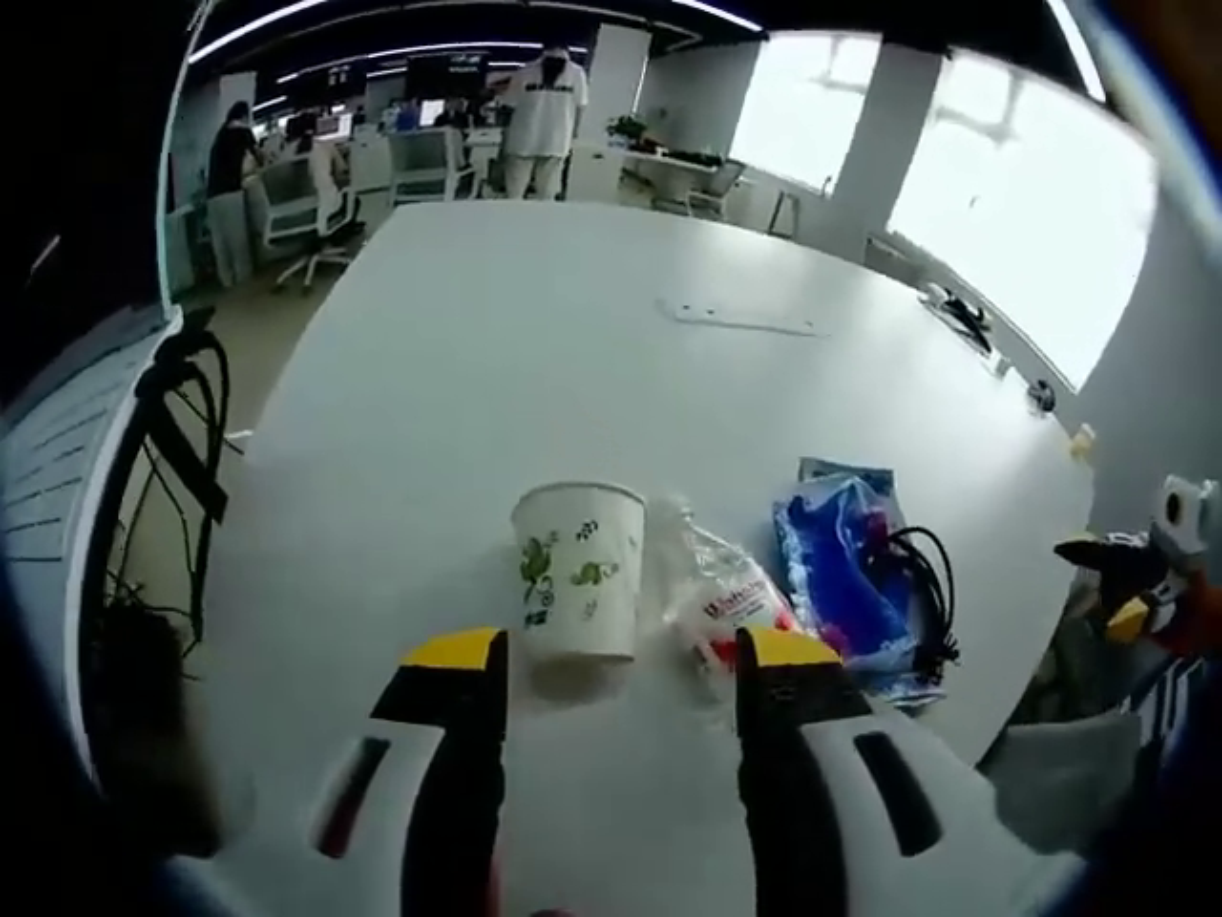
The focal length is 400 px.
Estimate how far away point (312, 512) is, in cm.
21.0
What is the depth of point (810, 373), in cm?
45.8
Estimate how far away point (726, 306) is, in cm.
53.8
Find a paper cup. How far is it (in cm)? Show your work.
Position in the image: (579, 530)
Endpoints: (520, 570), (640, 570)
Apparent size = 640 − 520 = 120 px
Actual size ≈ 5.6 cm
Depth = focal length × actual size ÷ apparent size = 400 × 5.6 ÷ 120 = 18.7 cm
